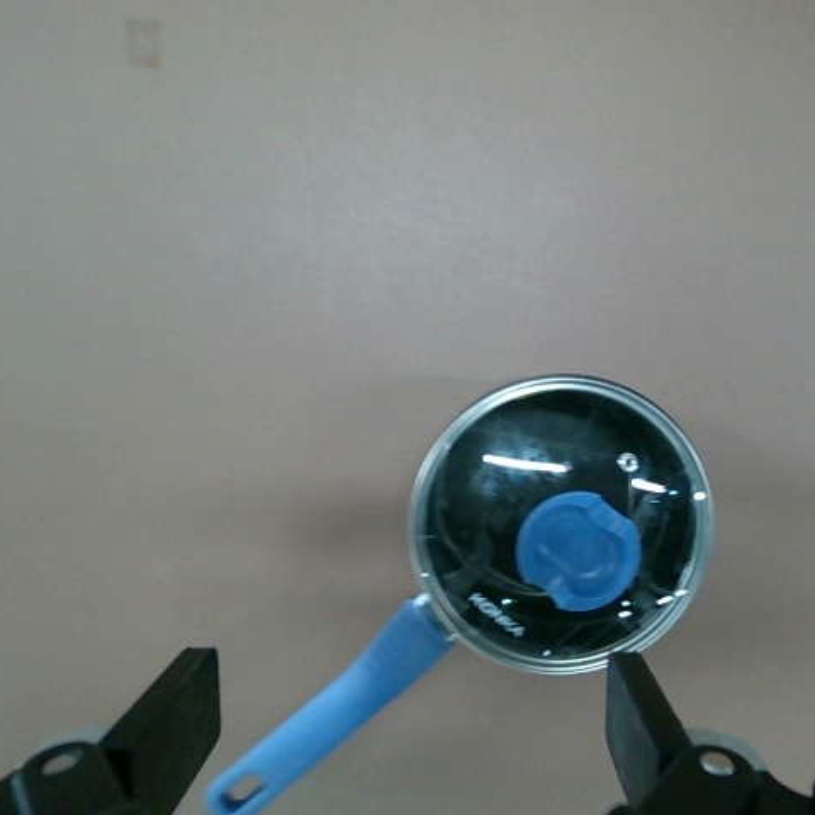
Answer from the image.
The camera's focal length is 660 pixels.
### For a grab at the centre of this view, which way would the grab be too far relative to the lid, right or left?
Left

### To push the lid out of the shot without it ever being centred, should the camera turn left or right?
Left

